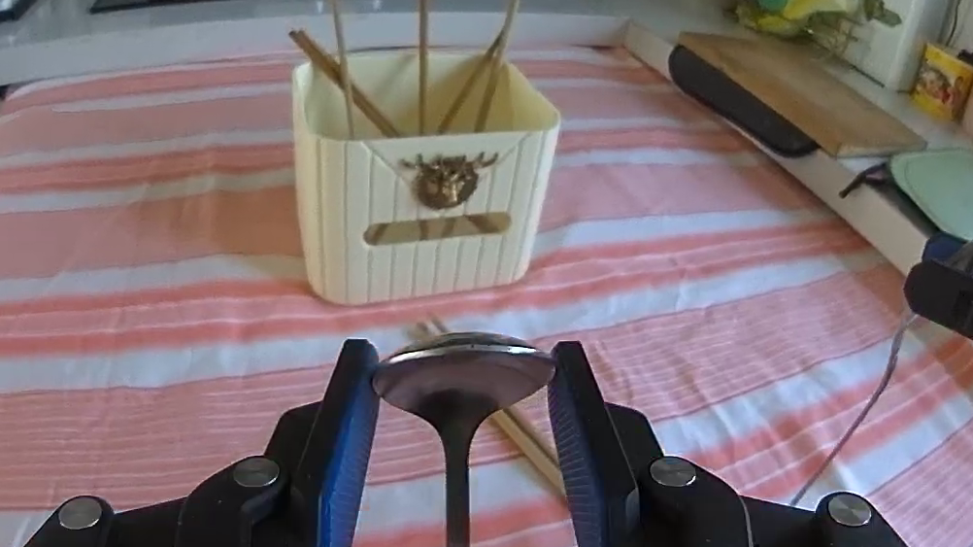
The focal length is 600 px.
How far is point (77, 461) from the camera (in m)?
0.26
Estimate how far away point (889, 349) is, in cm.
39.5
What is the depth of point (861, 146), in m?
0.55
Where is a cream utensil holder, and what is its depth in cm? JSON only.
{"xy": [402, 218], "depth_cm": 36.0}
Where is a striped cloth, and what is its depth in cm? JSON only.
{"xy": [111, 324], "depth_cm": 33.9}
